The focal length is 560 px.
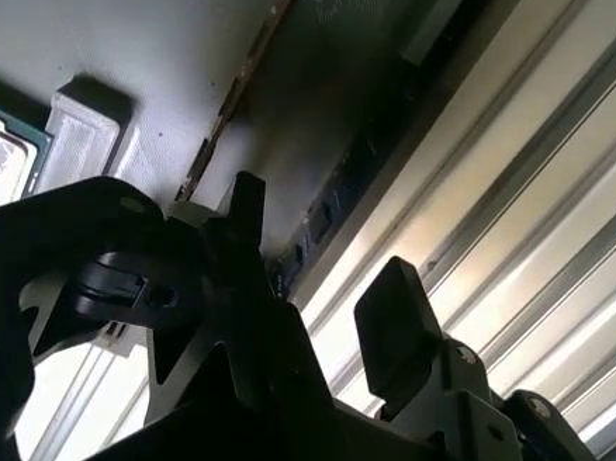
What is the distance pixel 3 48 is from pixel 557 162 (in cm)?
15.6

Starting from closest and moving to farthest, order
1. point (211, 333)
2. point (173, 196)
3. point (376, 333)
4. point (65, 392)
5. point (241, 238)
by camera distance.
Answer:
point (211, 333), point (241, 238), point (376, 333), point (173, 196), point (65, 392)

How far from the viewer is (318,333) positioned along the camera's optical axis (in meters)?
0.193

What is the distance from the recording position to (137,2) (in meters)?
0.137

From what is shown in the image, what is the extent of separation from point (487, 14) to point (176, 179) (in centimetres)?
8.9

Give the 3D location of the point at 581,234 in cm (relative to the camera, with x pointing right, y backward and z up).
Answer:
(8.7, -17.8, -0.1)

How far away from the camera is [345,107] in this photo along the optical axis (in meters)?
0.150

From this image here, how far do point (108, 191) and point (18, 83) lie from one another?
6.2 cm

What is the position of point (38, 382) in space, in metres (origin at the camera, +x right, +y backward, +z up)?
(-0.099, -0.199, -0.056)

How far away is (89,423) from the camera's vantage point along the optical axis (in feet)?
0.688

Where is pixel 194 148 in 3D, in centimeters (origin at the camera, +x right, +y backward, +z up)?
(-3.1, -15.4, 2.2)

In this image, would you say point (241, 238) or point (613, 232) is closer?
point (241, 238)

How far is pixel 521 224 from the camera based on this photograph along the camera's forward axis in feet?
0.577

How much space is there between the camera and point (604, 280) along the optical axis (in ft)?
0.611

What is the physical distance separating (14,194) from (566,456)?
0.143m

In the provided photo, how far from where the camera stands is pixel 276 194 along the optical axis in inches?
6.29

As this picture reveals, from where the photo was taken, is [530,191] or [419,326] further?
[530,191]

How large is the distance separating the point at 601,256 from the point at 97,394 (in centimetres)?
18.4

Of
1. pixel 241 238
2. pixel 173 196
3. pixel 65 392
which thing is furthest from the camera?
pixel 65 392

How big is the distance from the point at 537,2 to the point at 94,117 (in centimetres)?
11.7

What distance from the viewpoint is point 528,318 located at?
7.58 inches

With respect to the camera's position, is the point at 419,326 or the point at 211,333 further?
the point at 419,326

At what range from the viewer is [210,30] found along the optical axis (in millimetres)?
140
